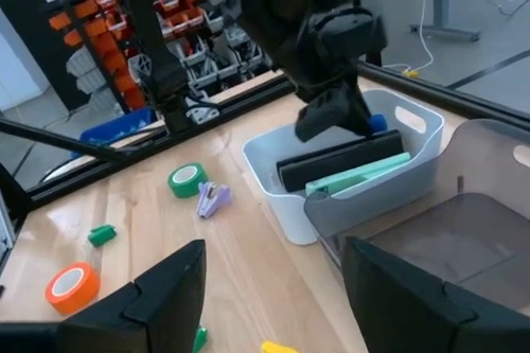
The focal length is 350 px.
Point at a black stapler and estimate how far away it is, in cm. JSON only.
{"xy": [339, 160], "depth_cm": 40.3}
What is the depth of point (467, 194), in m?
0.352
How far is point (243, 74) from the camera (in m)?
2.293
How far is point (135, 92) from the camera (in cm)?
261.1
